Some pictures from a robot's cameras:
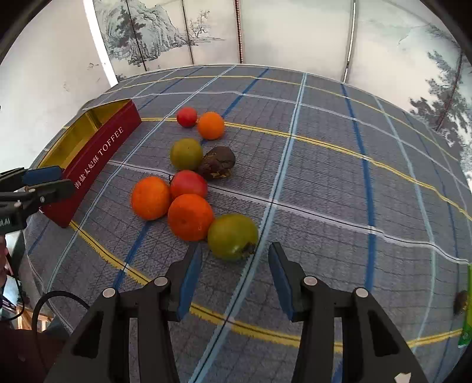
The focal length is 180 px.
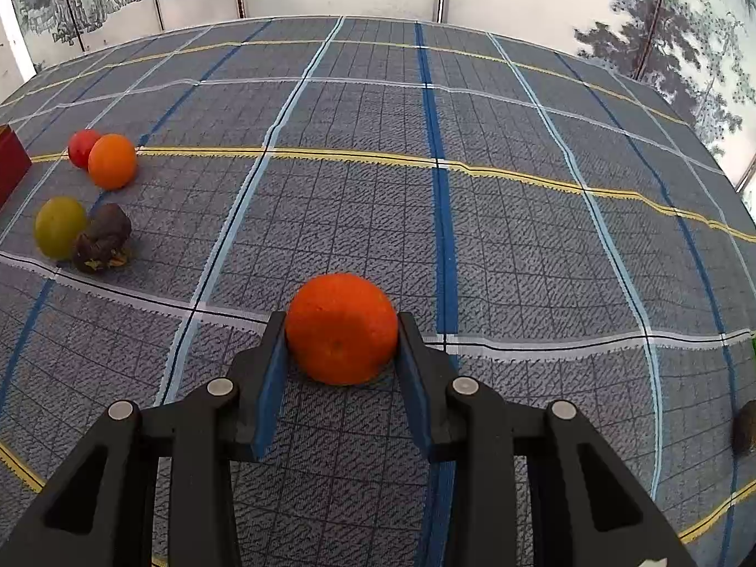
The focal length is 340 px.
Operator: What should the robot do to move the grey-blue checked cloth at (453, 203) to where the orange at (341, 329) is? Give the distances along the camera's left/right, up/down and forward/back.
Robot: Left: 59 millimeters, down: 44 millimeters and back: 71 millimeters.
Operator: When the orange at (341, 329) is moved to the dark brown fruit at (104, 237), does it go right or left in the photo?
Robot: Left.
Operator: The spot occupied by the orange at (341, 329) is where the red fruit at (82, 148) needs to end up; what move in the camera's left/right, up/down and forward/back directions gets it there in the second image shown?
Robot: Right: 191 millimeters, down: 92 millimeters and back: 93 millimeters.
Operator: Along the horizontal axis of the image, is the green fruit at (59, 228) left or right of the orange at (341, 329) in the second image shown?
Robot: Left.
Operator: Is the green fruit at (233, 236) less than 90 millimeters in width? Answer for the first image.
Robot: Yes.
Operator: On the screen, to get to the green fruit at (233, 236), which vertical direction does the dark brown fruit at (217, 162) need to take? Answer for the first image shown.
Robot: Down.
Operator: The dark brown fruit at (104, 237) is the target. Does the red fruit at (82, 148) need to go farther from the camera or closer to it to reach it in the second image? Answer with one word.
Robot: Closer.
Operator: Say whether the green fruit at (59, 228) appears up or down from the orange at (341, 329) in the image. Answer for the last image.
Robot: Up.
